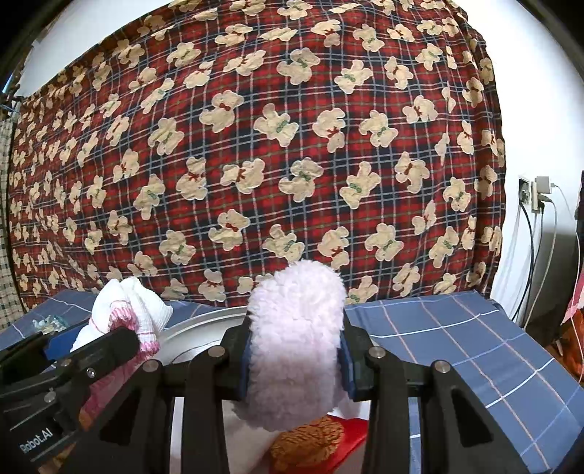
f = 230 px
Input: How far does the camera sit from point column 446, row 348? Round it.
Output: It's about 0.26 m away.
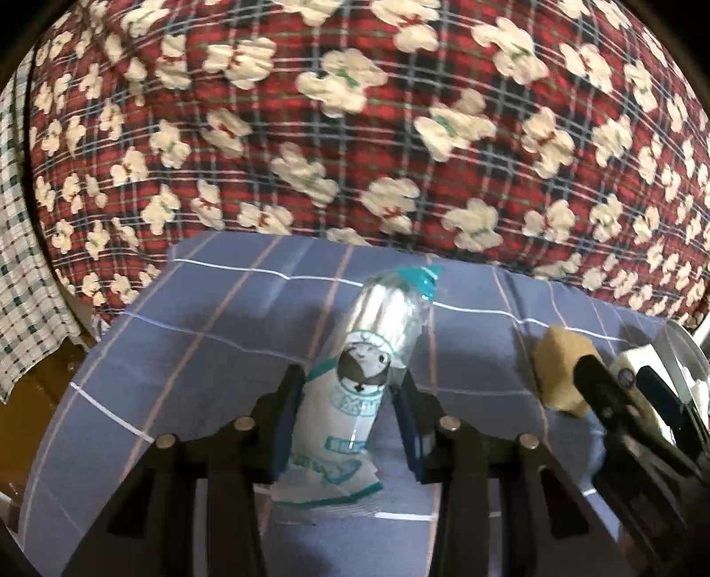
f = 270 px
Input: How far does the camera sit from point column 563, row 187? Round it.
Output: It's about 0.21 m away.
